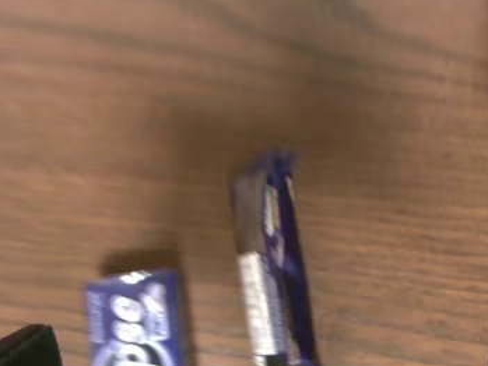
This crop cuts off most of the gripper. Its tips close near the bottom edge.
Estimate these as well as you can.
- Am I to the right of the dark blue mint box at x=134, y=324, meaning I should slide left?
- Yes.
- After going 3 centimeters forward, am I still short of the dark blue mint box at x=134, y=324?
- Yes.
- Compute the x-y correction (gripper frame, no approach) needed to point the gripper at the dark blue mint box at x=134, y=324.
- 5.5 centimeters left; 6.0 centimeters down.
